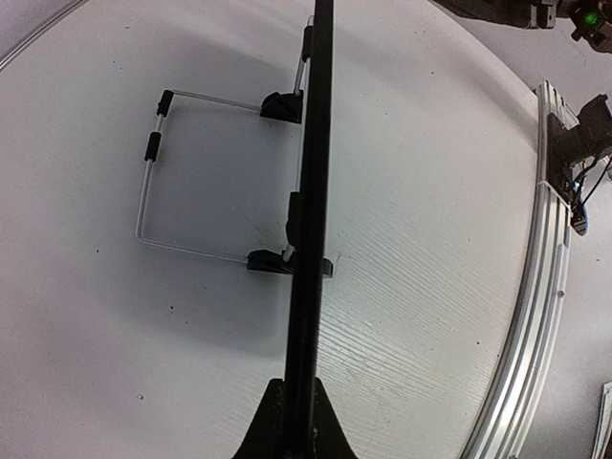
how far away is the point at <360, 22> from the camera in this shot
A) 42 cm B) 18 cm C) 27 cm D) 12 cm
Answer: A)
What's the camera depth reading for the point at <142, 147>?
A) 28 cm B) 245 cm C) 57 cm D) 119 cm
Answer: A)
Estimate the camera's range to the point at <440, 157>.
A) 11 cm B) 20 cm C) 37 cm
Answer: C)
